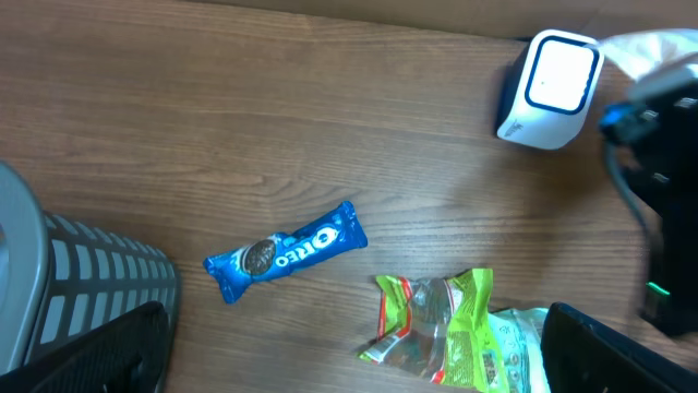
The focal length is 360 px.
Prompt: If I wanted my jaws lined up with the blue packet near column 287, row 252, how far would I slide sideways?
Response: 0.075 meters to the left

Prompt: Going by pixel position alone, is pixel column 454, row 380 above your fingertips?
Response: No

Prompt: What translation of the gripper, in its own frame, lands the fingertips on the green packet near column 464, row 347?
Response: 0.131 meters to the right, 0.260 meters down, 0.217 meters forward

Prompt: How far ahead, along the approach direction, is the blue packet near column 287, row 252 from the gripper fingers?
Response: About 0.283 meters

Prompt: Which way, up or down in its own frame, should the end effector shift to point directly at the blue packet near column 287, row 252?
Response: Down

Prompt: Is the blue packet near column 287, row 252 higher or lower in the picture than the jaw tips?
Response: Higher

